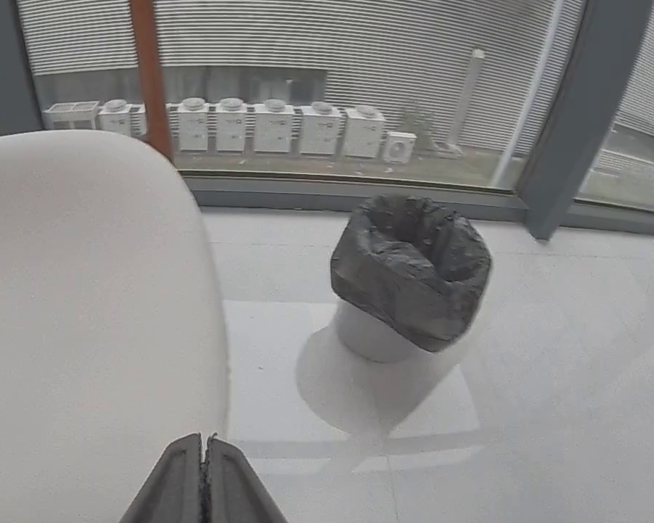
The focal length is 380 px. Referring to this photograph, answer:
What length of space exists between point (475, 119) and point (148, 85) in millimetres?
936

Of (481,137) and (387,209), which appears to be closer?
(387,209)

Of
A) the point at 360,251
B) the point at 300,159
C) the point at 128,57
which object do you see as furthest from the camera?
the point at 300,159

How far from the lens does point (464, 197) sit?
3.825 feet

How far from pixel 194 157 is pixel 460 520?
986mm

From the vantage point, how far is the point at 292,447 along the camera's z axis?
567 millimetres

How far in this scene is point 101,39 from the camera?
26.05 inches

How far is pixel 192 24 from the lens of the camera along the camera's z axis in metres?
0.710

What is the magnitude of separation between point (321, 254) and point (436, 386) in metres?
0.382

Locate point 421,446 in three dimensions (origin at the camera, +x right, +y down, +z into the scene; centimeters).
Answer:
(17.2, 30.6, 62.5)

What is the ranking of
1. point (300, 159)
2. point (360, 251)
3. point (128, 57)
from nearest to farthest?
point (360, 251) < point (128, 57) < point (300, 159)

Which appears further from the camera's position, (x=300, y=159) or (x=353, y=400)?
(x=300, y=159)

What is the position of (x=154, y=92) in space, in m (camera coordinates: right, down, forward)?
(-0.183, -0.193, 0.368)

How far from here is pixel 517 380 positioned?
772mm

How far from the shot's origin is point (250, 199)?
0.977m

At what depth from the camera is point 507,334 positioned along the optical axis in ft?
2.811

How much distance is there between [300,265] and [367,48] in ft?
1.757

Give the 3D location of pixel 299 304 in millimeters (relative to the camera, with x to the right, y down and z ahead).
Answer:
(-54, 87, 779)

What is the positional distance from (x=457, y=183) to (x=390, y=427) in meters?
0.814

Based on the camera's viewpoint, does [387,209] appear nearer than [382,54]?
Yes

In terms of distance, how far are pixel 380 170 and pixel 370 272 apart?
0.610 meters

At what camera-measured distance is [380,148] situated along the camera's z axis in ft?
3.462

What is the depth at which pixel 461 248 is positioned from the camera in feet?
2.142
